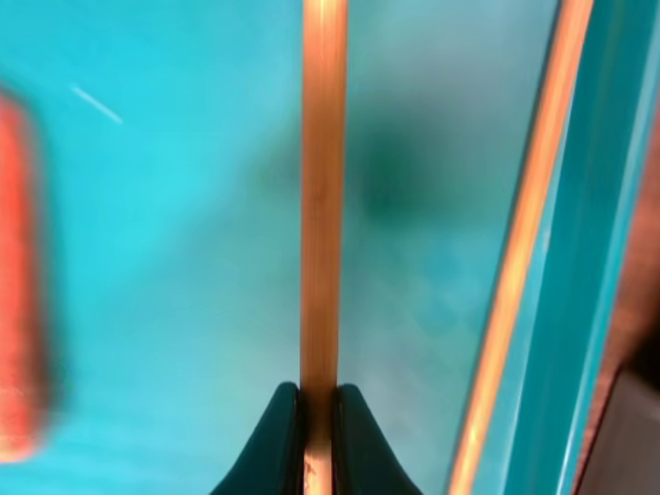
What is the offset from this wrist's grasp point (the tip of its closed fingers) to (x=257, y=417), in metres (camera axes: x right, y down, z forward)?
(-0.023, 0.028, 0.067)

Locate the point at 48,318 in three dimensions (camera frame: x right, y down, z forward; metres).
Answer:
(-0.103, 0.026, 0.159)

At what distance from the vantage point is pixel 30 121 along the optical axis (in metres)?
0.14

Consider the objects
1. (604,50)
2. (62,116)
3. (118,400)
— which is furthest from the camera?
(118,400)

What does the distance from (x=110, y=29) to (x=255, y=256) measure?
0.272ft

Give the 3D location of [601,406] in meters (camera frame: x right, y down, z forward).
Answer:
(0.089, 0.052, 0.148)

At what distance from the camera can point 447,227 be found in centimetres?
13.8

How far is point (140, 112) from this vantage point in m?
0.14

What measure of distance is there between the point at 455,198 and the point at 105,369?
0.456ft

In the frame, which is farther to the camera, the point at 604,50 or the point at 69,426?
the point at 69,426

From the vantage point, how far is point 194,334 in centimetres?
15.7

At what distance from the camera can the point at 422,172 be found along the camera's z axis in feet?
0.44

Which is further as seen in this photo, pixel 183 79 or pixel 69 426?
pixel 69 426

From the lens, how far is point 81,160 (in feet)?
0.47

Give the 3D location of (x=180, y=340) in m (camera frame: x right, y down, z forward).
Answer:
(-0.053, 0.033, 0.158)

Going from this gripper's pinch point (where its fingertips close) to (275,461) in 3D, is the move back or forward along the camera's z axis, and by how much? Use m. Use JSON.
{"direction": "back", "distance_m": 0.033}

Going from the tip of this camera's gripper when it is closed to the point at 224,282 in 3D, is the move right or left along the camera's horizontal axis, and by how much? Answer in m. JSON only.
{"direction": "left", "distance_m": 0.033}

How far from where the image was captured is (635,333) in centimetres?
14.0

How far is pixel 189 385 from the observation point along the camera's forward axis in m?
0.16

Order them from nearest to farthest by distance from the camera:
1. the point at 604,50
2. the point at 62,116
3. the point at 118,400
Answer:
the point at 604,50 → the point at 62,116 → the point at 118,400

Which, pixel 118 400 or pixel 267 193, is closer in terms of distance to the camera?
pixel 267 193

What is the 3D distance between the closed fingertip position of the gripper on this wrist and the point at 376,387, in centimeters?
6.4

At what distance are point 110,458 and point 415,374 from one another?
0.411 ft

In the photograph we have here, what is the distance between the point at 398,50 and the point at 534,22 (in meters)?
0.04

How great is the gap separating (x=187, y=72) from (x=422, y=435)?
14.4cm

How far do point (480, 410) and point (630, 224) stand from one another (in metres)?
0.07

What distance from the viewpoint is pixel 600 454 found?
149mm
